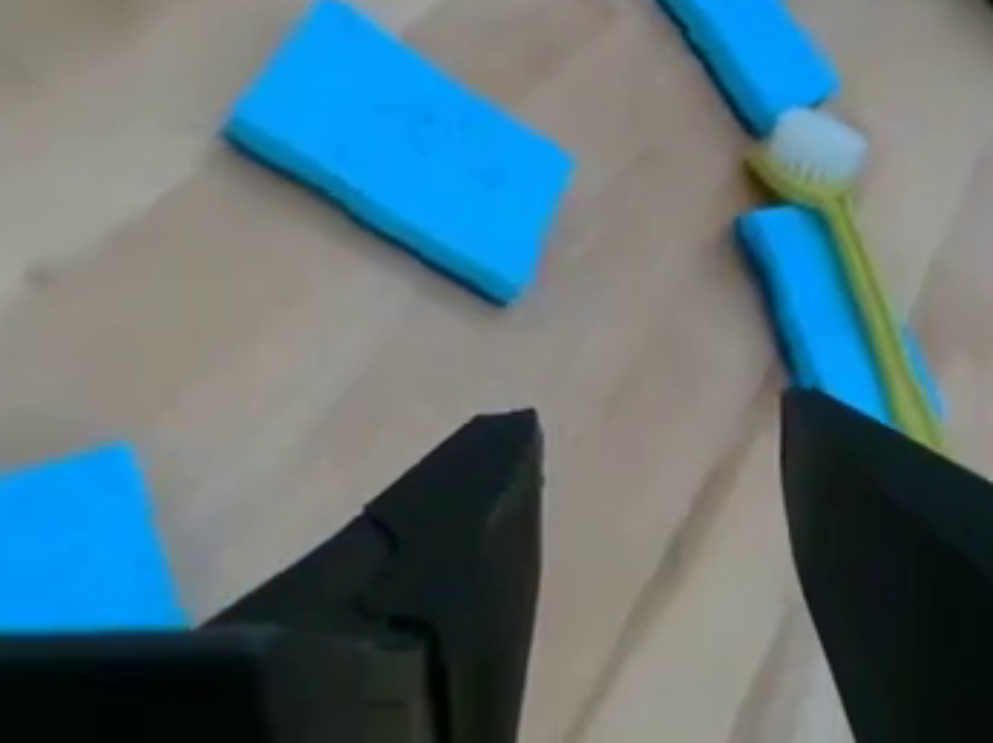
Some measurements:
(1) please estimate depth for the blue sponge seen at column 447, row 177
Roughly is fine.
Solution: Its depth is about 30 cm.
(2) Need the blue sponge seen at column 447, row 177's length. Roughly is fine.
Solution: About 10 cm, I think.
